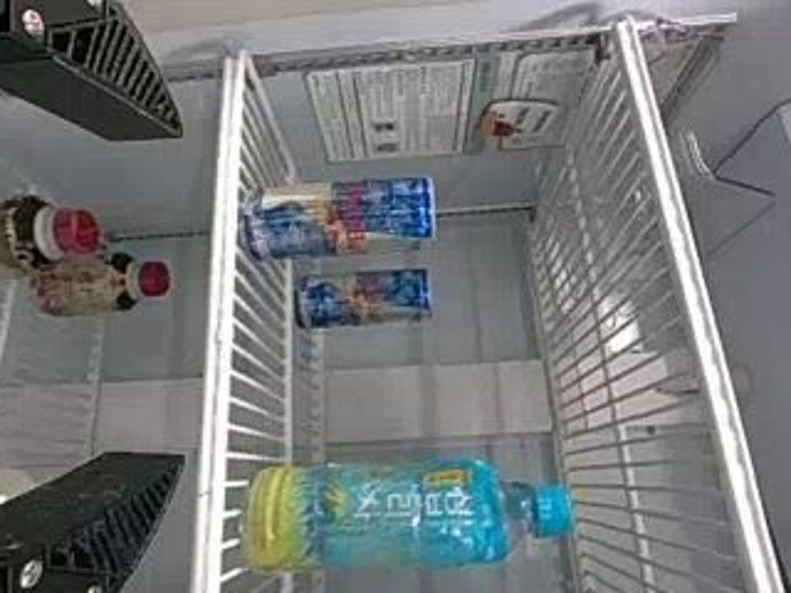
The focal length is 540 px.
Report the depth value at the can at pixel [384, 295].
20.1 in
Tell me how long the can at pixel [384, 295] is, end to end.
5.0 in
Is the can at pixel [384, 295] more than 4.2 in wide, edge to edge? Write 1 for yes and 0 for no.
0
